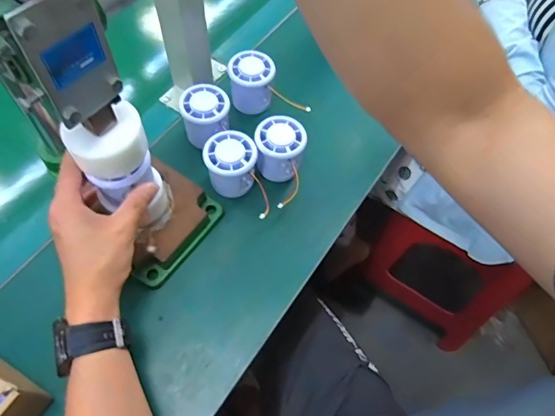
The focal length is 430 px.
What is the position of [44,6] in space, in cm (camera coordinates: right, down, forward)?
(-12.8, -11.1, 24.3)

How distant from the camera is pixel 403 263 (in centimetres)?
100.8

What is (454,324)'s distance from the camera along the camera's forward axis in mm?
1017

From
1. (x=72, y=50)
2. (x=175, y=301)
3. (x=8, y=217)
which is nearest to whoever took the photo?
(x=72, y=50)

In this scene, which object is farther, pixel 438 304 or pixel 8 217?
pixel 438 304

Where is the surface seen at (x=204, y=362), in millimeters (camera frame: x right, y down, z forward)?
(-72, 151, 415)

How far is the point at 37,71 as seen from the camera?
26.3 centimetres

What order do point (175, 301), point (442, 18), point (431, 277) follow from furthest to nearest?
point (431, 277), point (175, 301), point (442, 18)

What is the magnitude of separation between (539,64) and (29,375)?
0.66m

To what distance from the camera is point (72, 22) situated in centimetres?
26.2

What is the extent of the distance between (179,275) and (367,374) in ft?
1.08

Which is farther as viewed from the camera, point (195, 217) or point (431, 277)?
point (431, 277)

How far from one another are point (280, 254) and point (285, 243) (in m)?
0.01

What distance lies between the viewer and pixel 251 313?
434 millimetres

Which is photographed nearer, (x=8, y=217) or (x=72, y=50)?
(x=72, y=50)

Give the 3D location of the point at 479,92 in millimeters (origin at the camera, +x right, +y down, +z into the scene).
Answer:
(120, -68, 254)

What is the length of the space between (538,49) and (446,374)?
89.1 centimetres

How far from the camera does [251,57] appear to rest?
0.53 metres

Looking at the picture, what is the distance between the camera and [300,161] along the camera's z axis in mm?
497

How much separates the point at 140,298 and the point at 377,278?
29.83 inches

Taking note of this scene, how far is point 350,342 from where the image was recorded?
65.4 centimetres

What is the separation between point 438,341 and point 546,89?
2.603 feet

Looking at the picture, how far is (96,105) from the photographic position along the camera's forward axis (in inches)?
12.38
